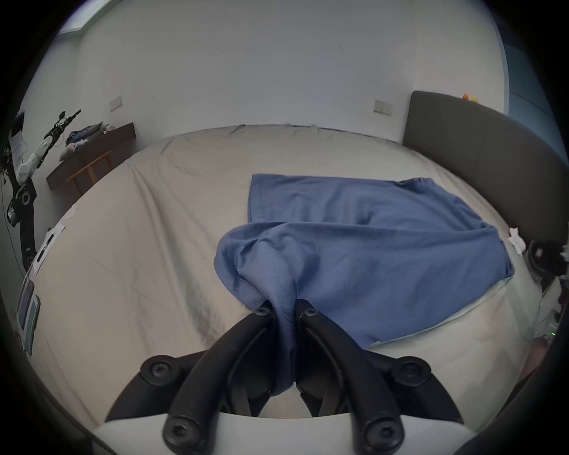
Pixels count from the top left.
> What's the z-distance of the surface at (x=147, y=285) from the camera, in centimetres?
16.0 centimetres
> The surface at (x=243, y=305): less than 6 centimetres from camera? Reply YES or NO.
NO
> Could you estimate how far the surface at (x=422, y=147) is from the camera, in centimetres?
86.8 centimetres
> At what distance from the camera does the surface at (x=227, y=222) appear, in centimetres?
25.4 centimetres
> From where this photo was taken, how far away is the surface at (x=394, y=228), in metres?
0.232 metres
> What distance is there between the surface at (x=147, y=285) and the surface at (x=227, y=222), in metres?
0.151 metres
